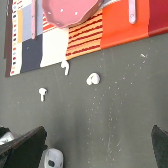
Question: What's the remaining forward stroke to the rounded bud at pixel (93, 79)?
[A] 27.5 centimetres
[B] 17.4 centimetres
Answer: B

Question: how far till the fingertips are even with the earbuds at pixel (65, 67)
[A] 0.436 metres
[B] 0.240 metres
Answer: B

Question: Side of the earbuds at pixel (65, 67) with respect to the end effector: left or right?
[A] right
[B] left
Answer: B

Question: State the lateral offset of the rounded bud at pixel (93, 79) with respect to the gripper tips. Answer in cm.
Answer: left 1.4 centimetres

